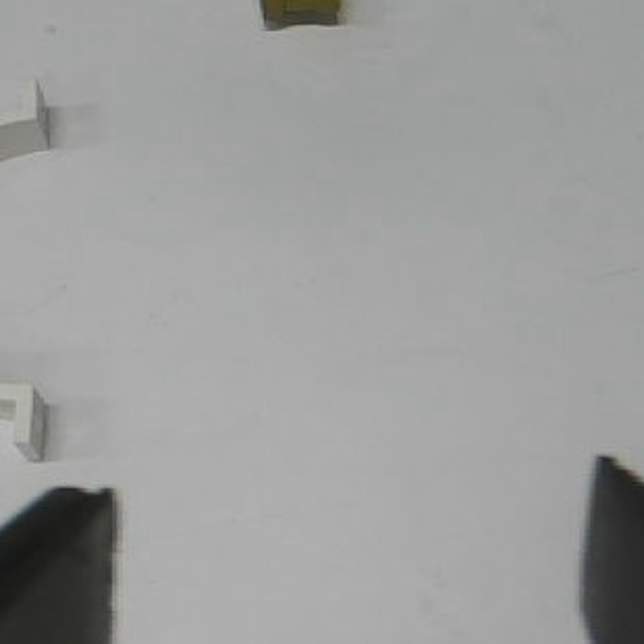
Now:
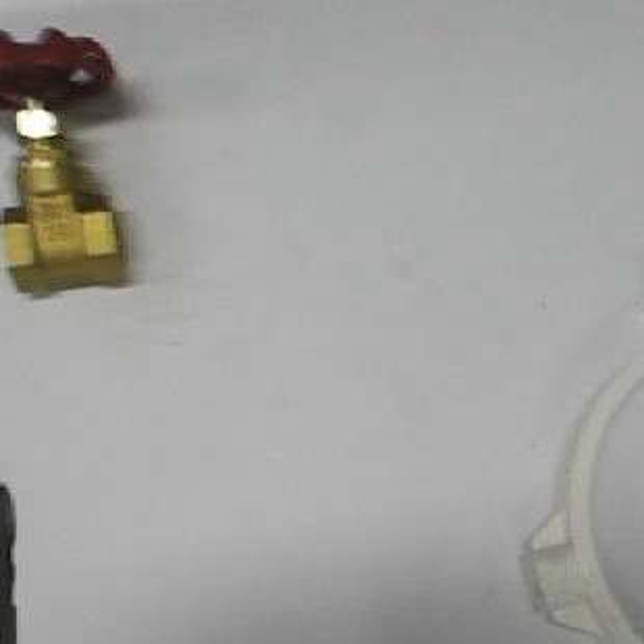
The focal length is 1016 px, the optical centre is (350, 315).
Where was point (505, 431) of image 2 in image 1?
[623, 129]
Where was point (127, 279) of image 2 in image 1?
[339, 20]
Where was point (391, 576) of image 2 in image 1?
[536, 216]
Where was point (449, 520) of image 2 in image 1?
[580, 183]
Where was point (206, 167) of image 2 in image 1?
out of view
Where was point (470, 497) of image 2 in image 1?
[596, 170]
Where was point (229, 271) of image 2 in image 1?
[413, 19]
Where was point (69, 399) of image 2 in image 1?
[296, 93]
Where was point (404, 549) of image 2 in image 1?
[545, 200]
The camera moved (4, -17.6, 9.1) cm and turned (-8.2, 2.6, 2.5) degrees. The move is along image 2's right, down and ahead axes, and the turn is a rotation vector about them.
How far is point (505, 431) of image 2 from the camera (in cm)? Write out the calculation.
Match in image 1: (623, 129)
Lens distortion: small
Corrected for the turn = (623, 129) rotated by (8.2, -2.6, -2.5) degrees = (572, -35)
Shift in y = -35 − 431 = -466 px
Pixels from centre = -35 − 315 = -350 px
Depth = (focal length × move down − pixels from centre × move ahead) / shift = (1016 × (-17.6) − (-350) × 9.1) / (-466) = (-17881.6 − (-3185)) / (-466) = -14696.6 / (-466) = 31.5 cm
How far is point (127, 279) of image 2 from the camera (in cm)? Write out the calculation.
Match in image 1: (339, 20)
Lens distortion: small
Corrected for the turn = (339, 20) rotated by (8.2, -2.6, -2.5) degrees = (274, -145)
Shift in y = -145 − 279 = -424 px
Pixels from centre = -145 − 315 = -460 px
Depth = (focal length × move down − pixels from centre × move ahead) / shift = (1016 × (-17.6) − (-460) × 9.1) / (-424) = (-17881.6 − (-4186)) / (-424) = -13695.6 / (-424) = 32.3 cm
